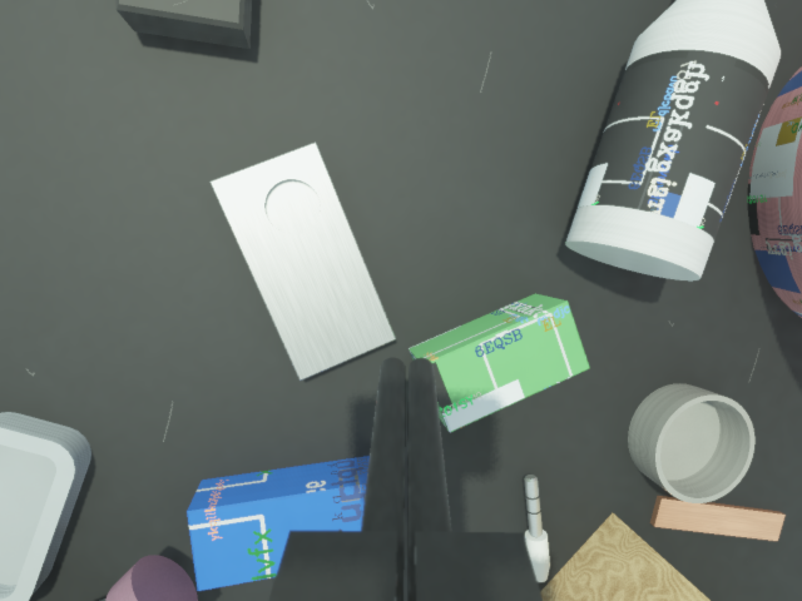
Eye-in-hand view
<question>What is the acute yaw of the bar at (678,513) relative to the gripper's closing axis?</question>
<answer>~12°</answer>
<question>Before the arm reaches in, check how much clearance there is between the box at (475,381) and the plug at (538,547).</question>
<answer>~4.9 cm</answer>
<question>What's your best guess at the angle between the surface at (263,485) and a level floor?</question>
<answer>~90°</answer>
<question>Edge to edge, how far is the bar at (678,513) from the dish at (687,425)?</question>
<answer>~0.8 cm</answer>
